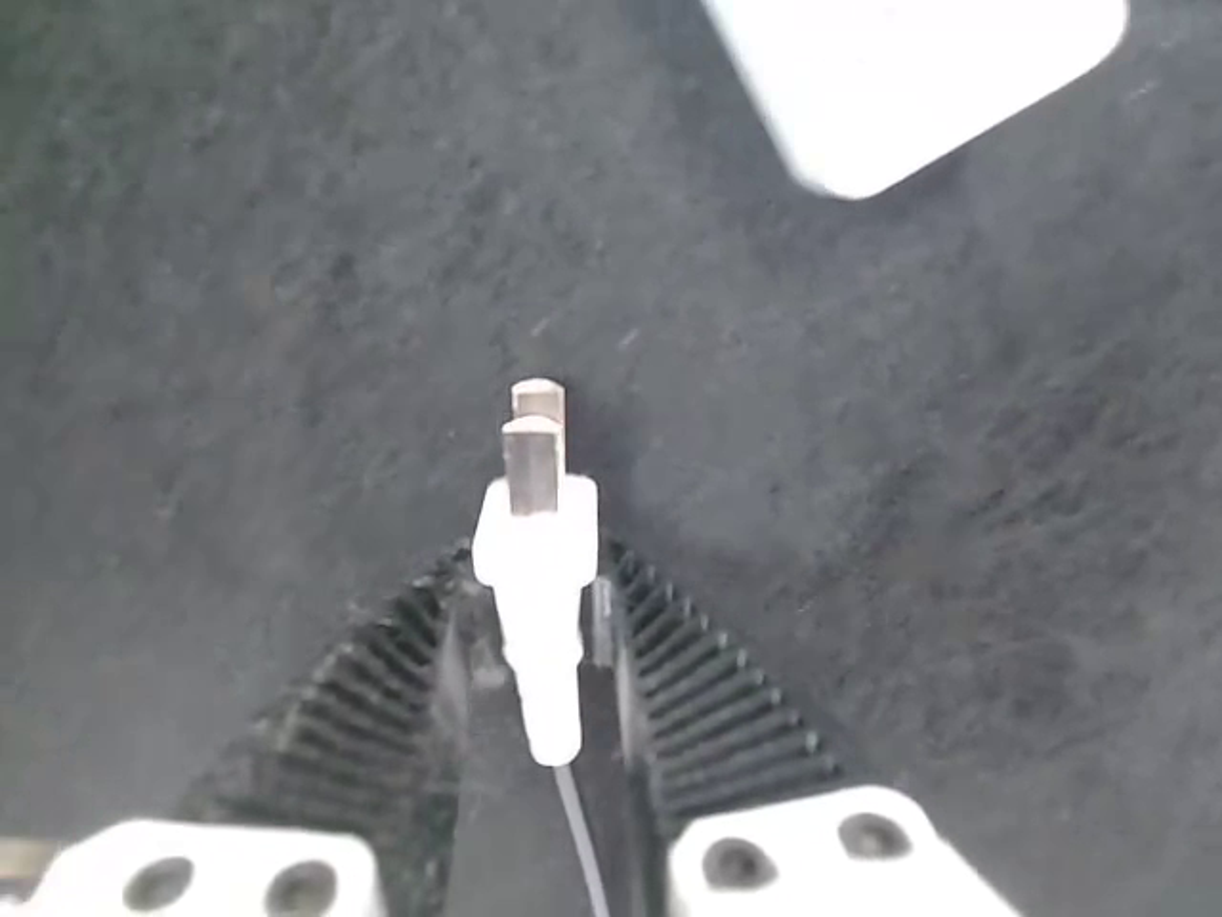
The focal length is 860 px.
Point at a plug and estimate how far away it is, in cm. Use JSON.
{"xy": [541, 575], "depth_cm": 10.9}
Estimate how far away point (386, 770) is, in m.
0.09
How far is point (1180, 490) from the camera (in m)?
0.12
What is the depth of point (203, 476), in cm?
11.6
